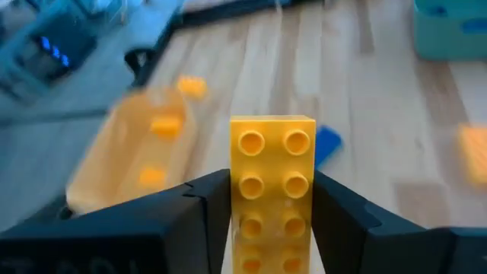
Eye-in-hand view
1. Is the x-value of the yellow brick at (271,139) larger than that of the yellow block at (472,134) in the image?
No
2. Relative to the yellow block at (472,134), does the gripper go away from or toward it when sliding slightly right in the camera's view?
Toward
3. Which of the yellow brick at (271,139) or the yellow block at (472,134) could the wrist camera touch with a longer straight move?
The yellow block
